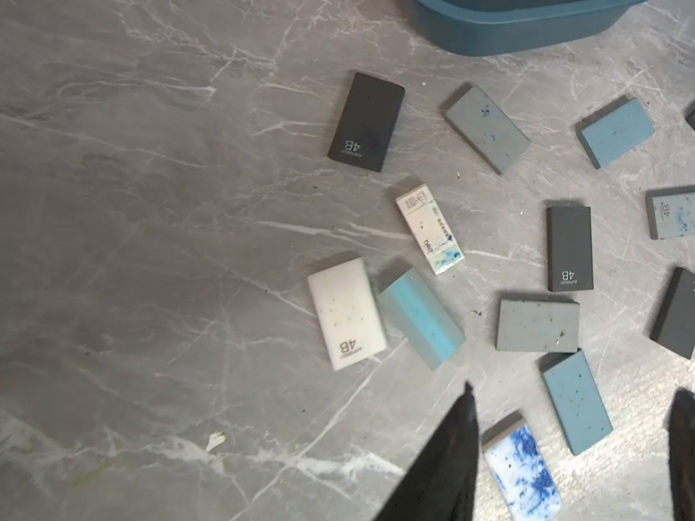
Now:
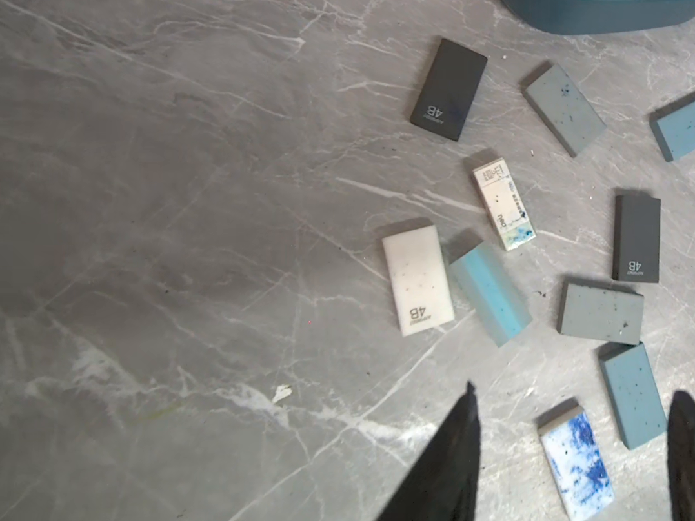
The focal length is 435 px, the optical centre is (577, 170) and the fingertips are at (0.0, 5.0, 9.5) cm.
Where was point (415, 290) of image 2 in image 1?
[343, 325]
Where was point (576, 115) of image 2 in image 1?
[498, 134]
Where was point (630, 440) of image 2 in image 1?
[575, 446]
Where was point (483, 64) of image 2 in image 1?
[401, 94]
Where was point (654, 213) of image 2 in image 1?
[584, 222]
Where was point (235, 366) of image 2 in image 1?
[164, 420]
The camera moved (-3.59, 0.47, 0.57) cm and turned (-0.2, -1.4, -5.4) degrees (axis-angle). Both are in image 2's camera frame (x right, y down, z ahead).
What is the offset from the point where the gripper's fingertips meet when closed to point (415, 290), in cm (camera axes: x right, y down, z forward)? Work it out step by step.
Match in image 1: (343, 325)
Lens distortion: small
Without the rotation = (343, 325) rotated by (0.2, 1.4, 5.4) degrees = (344, 299)
Disparity in x = 344 − 415 = -71 px
Pixels from centre = 344 − 577 = -233 px
Depth = (focal length × move right − pixels from centre × move ahead) ÷ disparity = (435 × (-3.59) − (-233) × 0.57) ÷ (-71) = (-1561.65 − (-132.81)) ÷ (-71) = -1428.84 ÷ (-71) = 20.1 cm
Right of the camera ≈ -7.5 cm
Down from the camera ≈ 5.2 cm
From the fingertips = (right, down, depth) − fingertips = (-7.5, 5.2, 20.1) − (0.0, 5.0, 9.5) = (-7.5, 0.2, 10.6) cm
Would the fingertips close on that exact spot? no
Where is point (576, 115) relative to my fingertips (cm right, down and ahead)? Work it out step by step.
Match in image 1: (498, 134)
Lens distortion: small
Without the rotation = (498, 134) rotated by (0.2, 1.4, 5.4) degrees = (513, 126)
Disparity in x = 513 − 576 = -63 px
Pixels from centre = 513 − 577 = -64 px
Depth = (focal length × move right − pixels from centre × move ahead) ÷ disparity = (435 × (-3.59) − (-64) × 0.57) ÷ (-63) = (-1561.65 − (-36.48)) ÷ (-63) = -1525.17 ÷ (-63) = 24.2 cm
Right of the camera ≈ -0.1 cm
Down from the camera ≈ -2.9 cm
From the fingertips = (right, down, depth) − fingertips = (-0.1, -2.9, 24.2) − (0.0, 5.0, 9.5) = (-0.1, -7.9, 14.7) cm
Would the fingertips close on that exact spot? no
